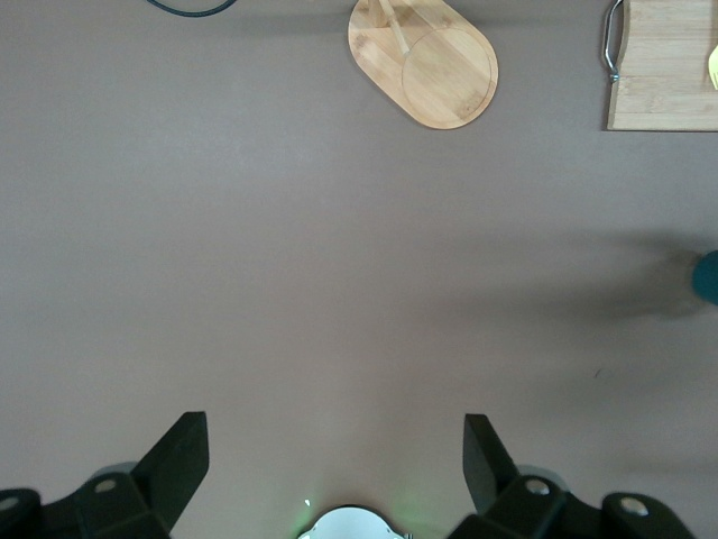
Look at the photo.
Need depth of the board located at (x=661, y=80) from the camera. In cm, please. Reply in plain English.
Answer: The board located at (x=661, y=80) appears at a camera distance of 56.5 cm.
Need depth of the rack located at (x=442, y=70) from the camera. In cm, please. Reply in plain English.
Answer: The rack located at (x=442, y=70) appears at a camera distance of 58.1 cm.
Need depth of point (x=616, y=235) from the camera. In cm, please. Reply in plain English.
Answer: Point (x=616, y=235) appears at a camera distance of 62.6 cm.
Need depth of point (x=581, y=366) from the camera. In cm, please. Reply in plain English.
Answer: Point (x=581, y=366) appears at a camera distance of 67.0 cm.
